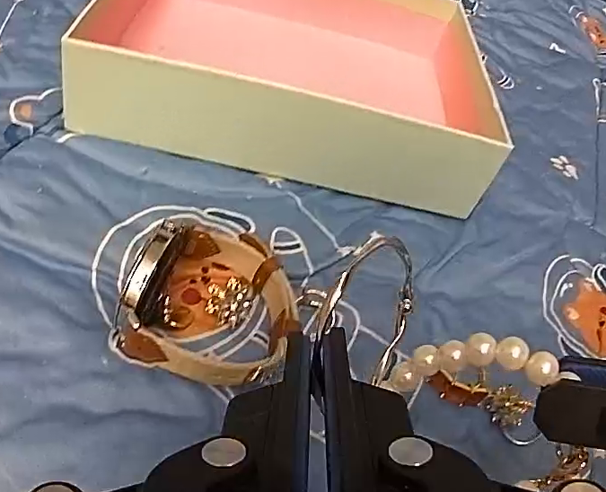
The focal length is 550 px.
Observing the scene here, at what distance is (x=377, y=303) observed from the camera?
21.8 centimetres

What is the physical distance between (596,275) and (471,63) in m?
0.137

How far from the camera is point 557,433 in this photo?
0.130 meters

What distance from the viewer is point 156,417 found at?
16.2 cm

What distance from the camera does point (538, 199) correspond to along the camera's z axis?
0.959ft

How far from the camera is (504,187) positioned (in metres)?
0.289

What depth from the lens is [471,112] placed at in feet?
0.897

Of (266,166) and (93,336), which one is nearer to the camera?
(93,336)

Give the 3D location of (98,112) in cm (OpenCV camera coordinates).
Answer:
(-9.0, -5.7, 22.3)

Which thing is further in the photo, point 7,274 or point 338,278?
point 338,278

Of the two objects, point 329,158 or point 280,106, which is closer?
point 280,106

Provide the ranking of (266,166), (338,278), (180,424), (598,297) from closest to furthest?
(180,424) → (338,278) → (266,166) → (598,297)

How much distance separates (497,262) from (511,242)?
0.018 metres

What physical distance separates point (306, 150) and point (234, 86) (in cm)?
4.3

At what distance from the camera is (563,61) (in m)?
0.413

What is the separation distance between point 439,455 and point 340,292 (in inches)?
5.06

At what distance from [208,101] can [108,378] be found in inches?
4.56

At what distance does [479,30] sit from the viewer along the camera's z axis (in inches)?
16.26

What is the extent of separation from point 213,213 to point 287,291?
5.1 centimetres

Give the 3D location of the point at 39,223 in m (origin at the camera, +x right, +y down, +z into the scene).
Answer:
(-0.101, -0.007, 0.194)

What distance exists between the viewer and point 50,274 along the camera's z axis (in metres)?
0.183

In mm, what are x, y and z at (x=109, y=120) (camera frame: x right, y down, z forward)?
(-85, -54, 227)

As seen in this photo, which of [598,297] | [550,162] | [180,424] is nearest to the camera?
[180,424]
